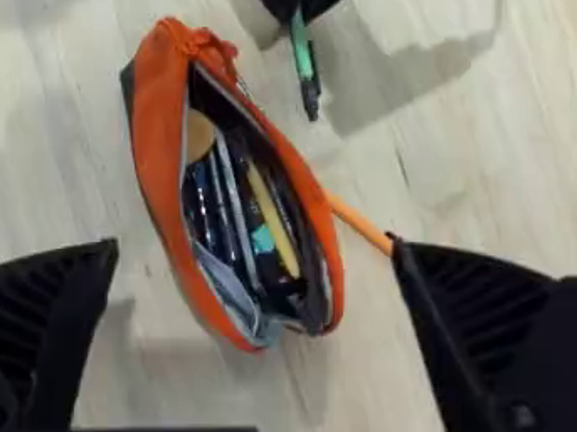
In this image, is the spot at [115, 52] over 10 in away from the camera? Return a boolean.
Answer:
true
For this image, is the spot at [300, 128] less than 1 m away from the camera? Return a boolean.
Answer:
true
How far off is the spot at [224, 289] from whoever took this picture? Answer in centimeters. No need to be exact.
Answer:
about 40 cm
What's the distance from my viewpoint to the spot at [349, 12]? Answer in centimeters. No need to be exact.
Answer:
about 49 cm
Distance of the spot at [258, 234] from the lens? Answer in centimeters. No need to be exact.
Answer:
about 42 cm
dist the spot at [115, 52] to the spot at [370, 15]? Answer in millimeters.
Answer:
about 205 mm
